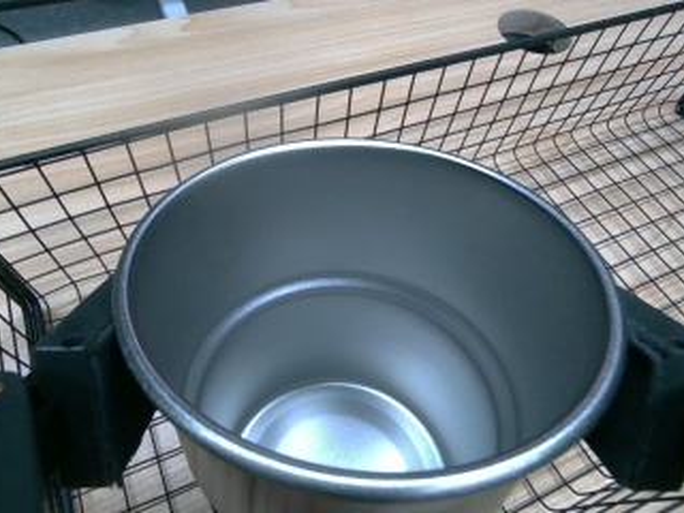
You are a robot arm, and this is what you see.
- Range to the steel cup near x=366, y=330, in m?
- Approx. 0.111 m.
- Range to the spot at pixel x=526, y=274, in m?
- Approx. 0.086 m.
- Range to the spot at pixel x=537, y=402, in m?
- Approx. 0.080 m.
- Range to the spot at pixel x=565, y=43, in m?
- Approx. 0.315 m.
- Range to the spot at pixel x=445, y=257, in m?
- Approx. 0.097 m.
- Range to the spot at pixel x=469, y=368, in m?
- Approx. 0.099 m.
